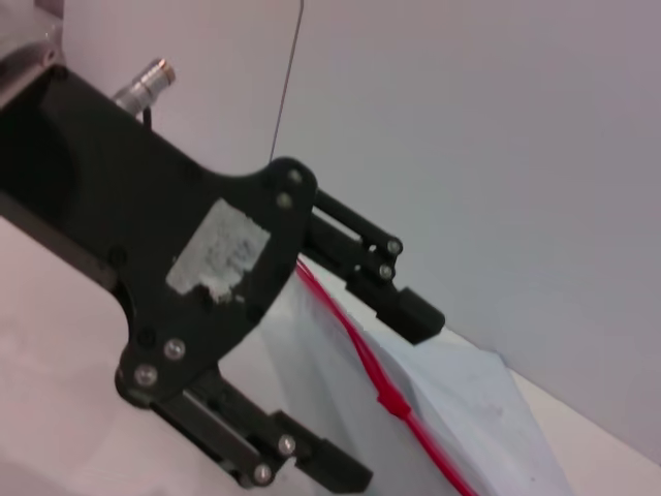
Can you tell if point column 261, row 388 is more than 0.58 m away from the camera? No.
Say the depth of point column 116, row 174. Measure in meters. 0.172 m.
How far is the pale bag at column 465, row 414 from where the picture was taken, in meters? 0.405 m.
